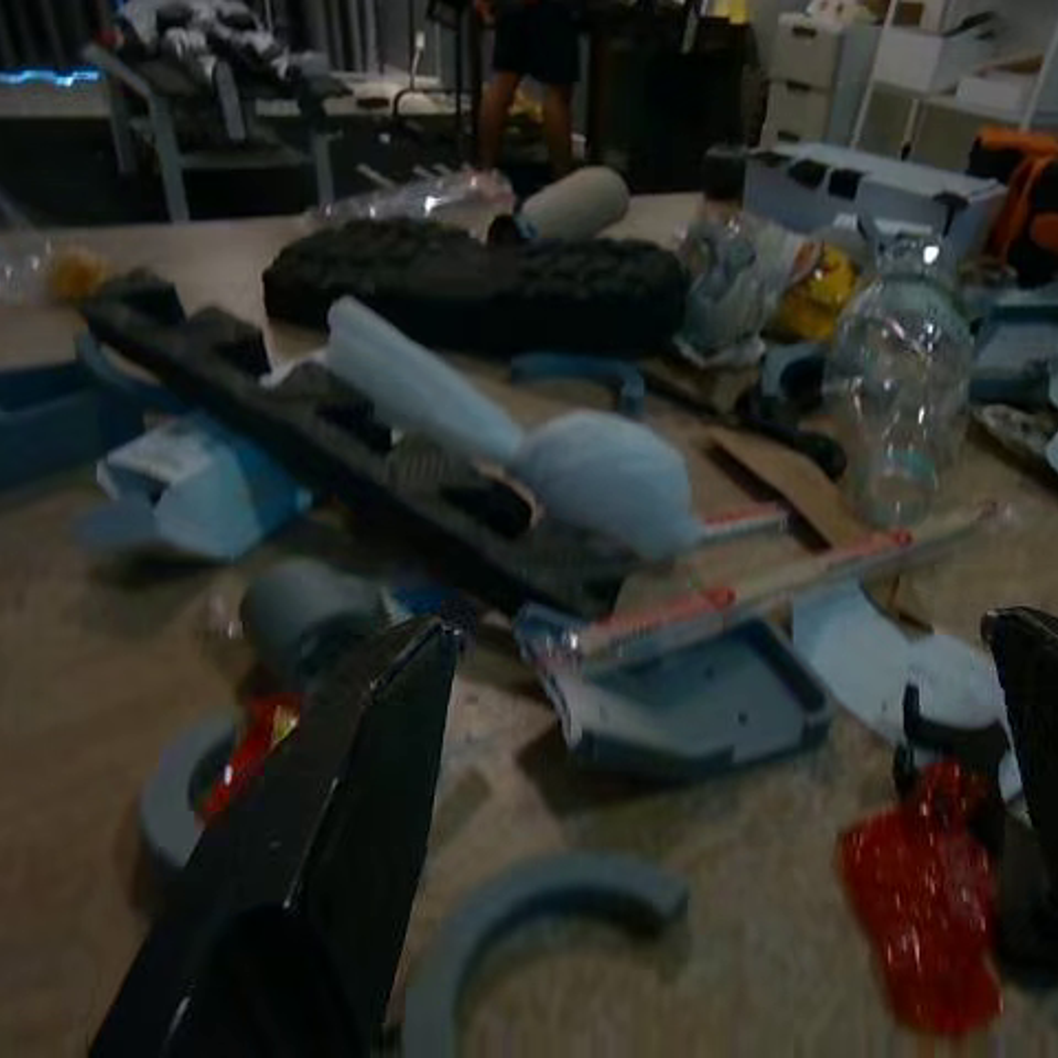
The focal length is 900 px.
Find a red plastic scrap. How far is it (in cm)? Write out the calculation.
Position in the image: (915, 918)
Edges: (854, 911), (994, 895)
Size in the image = sqrt((994 - 854)^2 + (911 - 895)^2) = 141 px
Physical size: about 3.2 cm
Depth = focal length * physical size / size in the image = 900 * 3.2 / 141 = 20.4 cm
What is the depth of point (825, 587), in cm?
28.2
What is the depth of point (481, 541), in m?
0.256
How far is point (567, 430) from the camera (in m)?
0.291
